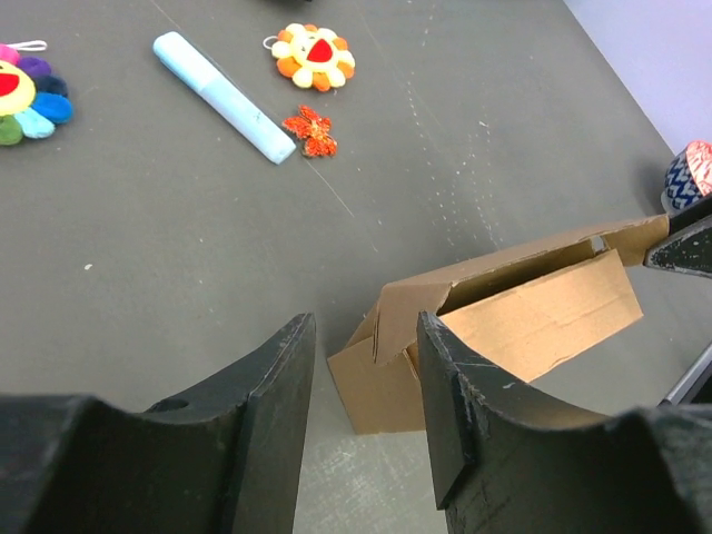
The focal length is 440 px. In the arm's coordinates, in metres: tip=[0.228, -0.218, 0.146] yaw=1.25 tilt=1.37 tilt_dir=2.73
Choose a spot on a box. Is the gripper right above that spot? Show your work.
Box: at (530, 305)
Going straight down, the gripper lands at: (275, 394)
Error right in the image ≈ 0.114 m
Error up in the image ≈ 0.041 m
Image right, in the arm's axes = (cos(yaw), sin(yaw)) = (cos(1.25), sin(1.25)) = (0.315, 0.949)
Image up, in the arm's axes = (-sin(yaw), cos(yaw)) = (-0.949, 0.315)
Move = error right × image right + error up × image up = 0.114 × (0.315, 0.949) + 0.041 × (-0.949, 0.315) = (-0.003, 0.121) m
Goal = tip + move = (0.228, -0.218) + (-0.003, 0.121) = (0.225, -0.097) m
Distance to move = √((-0.003)² + 0.121²) = 0.121 m
Lined up (within 0.02 m)? 0.121 ≥ 0.02, so no
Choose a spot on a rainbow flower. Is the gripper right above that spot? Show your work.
Rainbow flower: at (36, 105)
Going straight down, the gripper lands at: (275, 394)
Error right in the image ≈ -0.161 m
Error up in the image ≈ 0.144 m
Image right, in the arm's axes = (cos(yaw), sin(yaw)) = (cos(1.25), sin(1.25)) = (0.315, 0.949)
Image up, in the arm's axes = (-sin(yaw), cos(yaw)) = (-0.949, 0.315)
Move = error right × image right + error up × image up = -0.161 × (0.315, 0.949) + 0.144 × (-0.949, 0.315) = (-0.187, -0.107) m
Goal = tip + move = (0.228, -0.218) + (-0.187, -0.107) = (0.041, -0.325) m
Distance to move = √((-0.187)² + (-0.107)²) = 0.215 m
Lined up (within 0.02 m)? 0.215 ≥ 0.02, so no
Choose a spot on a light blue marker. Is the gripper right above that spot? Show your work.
Light blue marker: at (174, 50)
Going straight down, the gripper lands at: (275, 394)
Error right in the image ≈ -0.101 m
Error up in the image ≈ 0.218 m
Image right, in the arm's axes = (cos(yaw), sin(yaw)) = (cos(1.25), sin(1.25)) = (0.315, 0.949)
Image up, in the arm's axes = (-sin(yaw), cos(yaw)) = (-0.949, 0.315)
Move = error right × image right + error up × image up = -0.101 × (0.315, 0.949) + 0.218 × (-0.949, 0.315) = (-0.239, -0.027) m
Goal = tip + move = (0.228, -0.218) + (-0.239, -0.027) = (-0.011, -0.245) m
Distance to move = √((-0.239)² + (-0.027)²) = 0.241 m
Lined up (within 0.02 m)? 0.241 ≥ 0.02, so no
